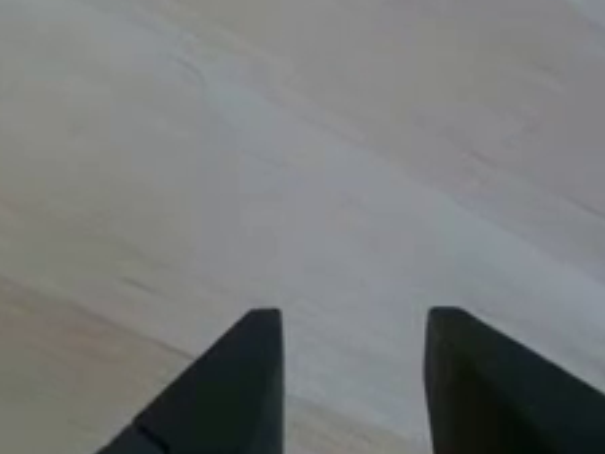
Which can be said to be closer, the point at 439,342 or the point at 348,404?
the point at 439,342

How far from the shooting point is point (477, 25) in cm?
17.4

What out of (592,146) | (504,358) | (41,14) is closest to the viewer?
(504,358)

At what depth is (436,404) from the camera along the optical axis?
9.9 cm

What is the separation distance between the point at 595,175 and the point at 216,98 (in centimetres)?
8.9

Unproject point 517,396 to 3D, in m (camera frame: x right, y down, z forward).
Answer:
(0.020, 0.015, 0.080)

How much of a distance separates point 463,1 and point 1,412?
11.5cm

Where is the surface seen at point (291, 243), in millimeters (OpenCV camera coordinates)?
(-2, 3, 162)

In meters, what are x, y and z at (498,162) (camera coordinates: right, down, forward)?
(0.040, -0.013, 0.180)

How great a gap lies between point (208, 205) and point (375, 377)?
50 millimetres

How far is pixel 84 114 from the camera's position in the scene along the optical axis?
0.143 metres

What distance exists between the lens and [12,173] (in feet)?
0.456

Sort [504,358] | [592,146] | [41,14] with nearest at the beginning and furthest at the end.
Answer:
[504,358] < [41,14] < [592,146]

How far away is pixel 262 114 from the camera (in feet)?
0.513

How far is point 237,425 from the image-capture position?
0.073 metres

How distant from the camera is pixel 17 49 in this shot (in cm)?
13.7

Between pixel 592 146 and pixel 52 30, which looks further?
pixel 592 146

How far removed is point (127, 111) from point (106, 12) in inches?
0.66

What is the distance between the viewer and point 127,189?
148mm

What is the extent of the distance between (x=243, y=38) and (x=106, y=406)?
69mm

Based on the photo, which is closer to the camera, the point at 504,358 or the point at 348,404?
the point at 504,358

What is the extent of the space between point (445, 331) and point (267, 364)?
0.023m

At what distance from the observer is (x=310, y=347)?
0.547 ft
